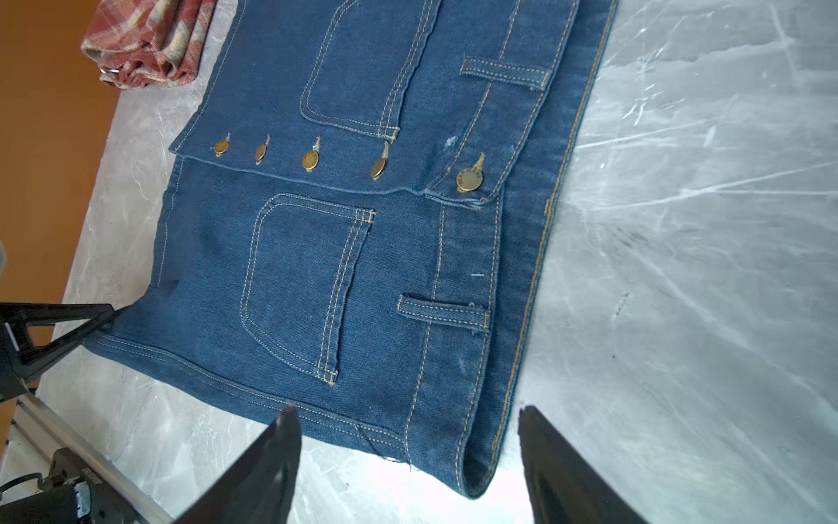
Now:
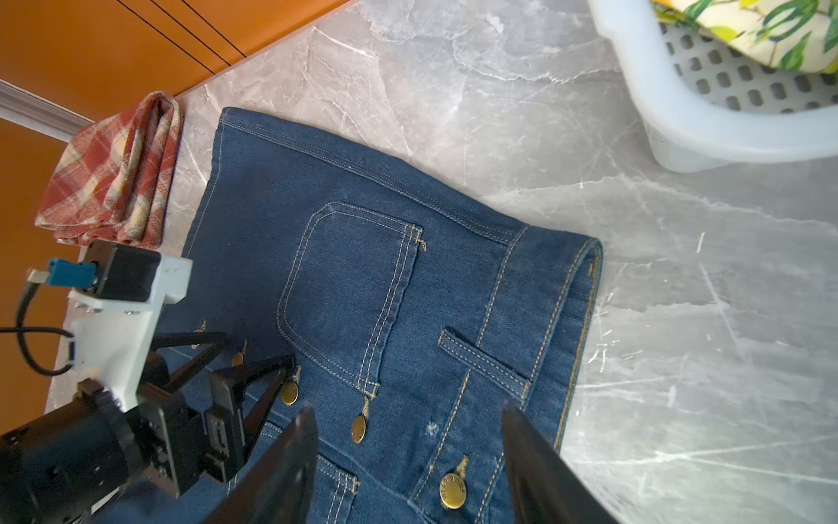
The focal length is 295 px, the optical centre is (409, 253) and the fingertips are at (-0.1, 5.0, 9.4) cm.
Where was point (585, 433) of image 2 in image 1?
[608, 183]
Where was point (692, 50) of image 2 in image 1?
out of view
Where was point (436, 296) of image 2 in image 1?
[460, 32]
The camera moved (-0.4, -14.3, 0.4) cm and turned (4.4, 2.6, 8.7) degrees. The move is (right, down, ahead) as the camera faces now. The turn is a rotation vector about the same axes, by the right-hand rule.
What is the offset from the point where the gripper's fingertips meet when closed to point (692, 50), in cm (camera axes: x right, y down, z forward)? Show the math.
Match in image 1: out of view, so can't triangulate
Estimated depth ≈ 18.2 cm
Right of the camera ≈ 17.5 cm
Down from the camera ≈ -11.8 cm
From the fingertips = (right, down, depth) - fingertips = (17.5, -11.8, 18.2) - (-0.1, 5.0, 9.4) = (17.6, -16.8, 8.8) cm
If I closed now, would that point be between the fingertips? no
